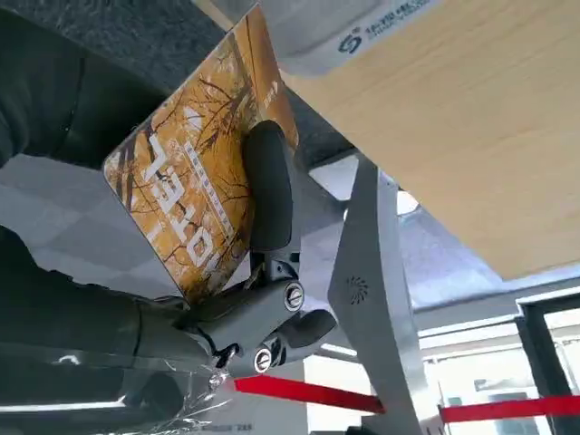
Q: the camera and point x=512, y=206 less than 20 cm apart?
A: no
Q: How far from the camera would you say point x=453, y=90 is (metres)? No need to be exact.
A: 0.22
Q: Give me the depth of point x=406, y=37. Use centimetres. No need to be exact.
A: 19
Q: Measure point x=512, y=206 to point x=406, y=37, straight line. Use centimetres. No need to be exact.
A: 22
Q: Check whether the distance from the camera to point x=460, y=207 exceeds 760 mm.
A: no
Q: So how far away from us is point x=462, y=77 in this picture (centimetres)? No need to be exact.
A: 21
